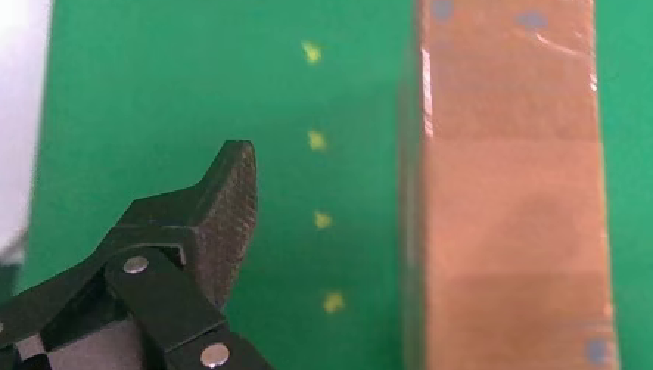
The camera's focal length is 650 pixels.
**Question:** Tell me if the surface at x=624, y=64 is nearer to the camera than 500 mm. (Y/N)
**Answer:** Y

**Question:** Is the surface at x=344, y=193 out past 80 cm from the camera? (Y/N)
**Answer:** N

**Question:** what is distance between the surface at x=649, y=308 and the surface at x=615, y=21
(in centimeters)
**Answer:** 18.1 cm

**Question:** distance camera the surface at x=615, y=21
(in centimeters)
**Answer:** 38.4 cm

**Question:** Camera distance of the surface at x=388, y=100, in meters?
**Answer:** 0.411 m

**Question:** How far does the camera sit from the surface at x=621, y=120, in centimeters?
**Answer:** 38.0 cm

